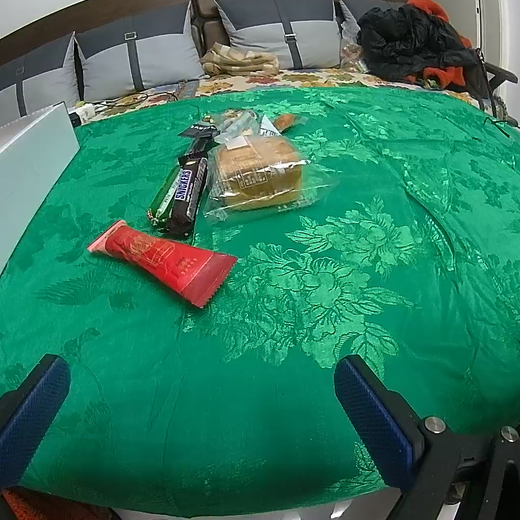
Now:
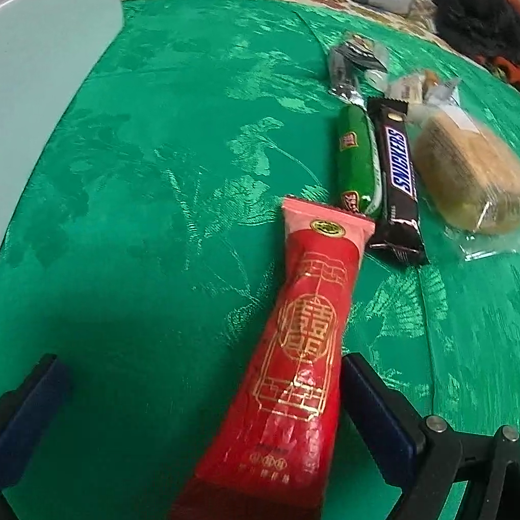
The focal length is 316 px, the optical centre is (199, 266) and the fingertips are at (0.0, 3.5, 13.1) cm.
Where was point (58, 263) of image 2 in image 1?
[28, 269]
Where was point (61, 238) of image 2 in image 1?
[31, 260]
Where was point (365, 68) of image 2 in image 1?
[210, 137]
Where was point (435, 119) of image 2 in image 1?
[217, 151]
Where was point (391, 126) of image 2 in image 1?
[185, 168]
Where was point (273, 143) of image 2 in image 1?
[133, 200]
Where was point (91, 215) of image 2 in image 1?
[44, 249]
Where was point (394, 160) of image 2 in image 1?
[180, 186]
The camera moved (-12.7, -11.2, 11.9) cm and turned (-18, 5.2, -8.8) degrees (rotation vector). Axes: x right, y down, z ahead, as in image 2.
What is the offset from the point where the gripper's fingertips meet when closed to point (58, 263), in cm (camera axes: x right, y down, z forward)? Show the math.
Same point in image 1: (28, 269)
Lens distortion: large, but it mostly cancels out here
Without the rotation = (28, 269) rotated by (18, -5.2, 8.8) degrees = (-14, 131)
Parallax in y = 131 − 263 = -132 px
Pixels from centre = 131 − 266 = -135 px
Depth = (focal length × move down − pixels from centre × move ahead) / parallax = (316 × (-11.2) − (-135) × 11.9) / (-132) = (-3539.2 − (-1606.5)) / (-132) = -1932.7 / (-132) = 14.6 cm
Right of the camera ≈ -7.0 cm
Down from the camera ≈ -0.2 cm
Offset = (right, down, depth) − fingertips = (-7.0, -0.2, 14.6) − (0.0, 3.5, 13.1) = (-7.0, -3.7, 1.5) cm
Between the fingers? no
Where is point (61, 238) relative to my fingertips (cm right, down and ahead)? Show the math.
Same point in image 1: (31, 260)
Lens distortion: large, but it mostly cancels out here
Without the rotation = (31, 260) rotated by (18, -5.2, 8.8) degrees = (-11, 121)
Parallax in y = 121 − 238 = -117 px
Pixels from centre = 121 − 266 = -145 px
Depth = (focal length × move down − pixels from centre × move ahead) / parallax = (316 × (-11.2) − (-145) × 11.9) / (-117) = (-3539.2 − (-1725.5)) / (-117) = -1813.7 / (-117) = 15.5 cm
Right of the camera ≈ -7.2 cm
Down from the camera ≈ -1.5 cm
Offset = (right, down, depth) − fingertips = (-7.2, -1.5, 15.5) − (0.0, 3.5, 13.1) = (-7.2, -5.0, 2.4) cm
Between the fingers? no
